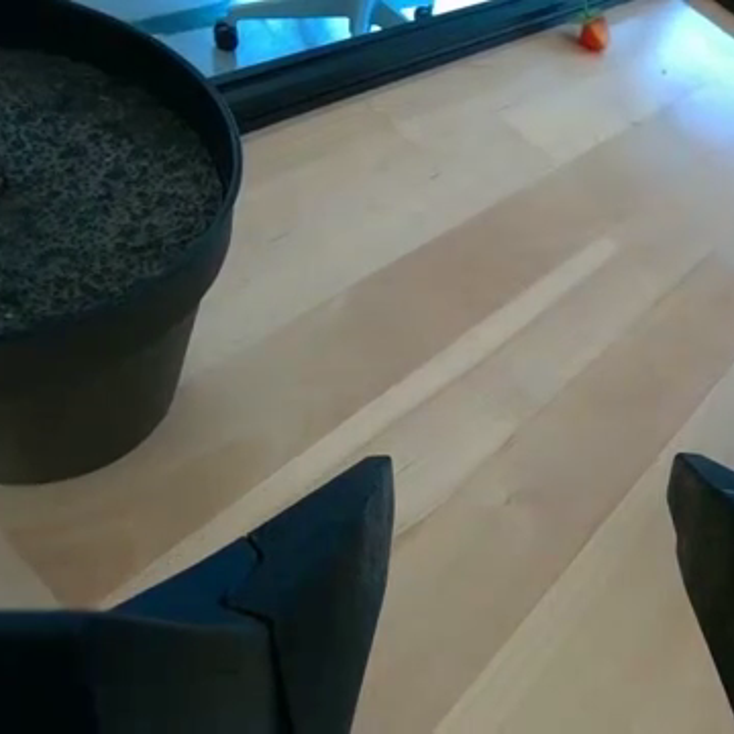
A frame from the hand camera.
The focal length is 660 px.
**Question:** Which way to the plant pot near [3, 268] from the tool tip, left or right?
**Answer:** Left

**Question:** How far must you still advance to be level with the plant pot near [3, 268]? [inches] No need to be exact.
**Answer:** 2in

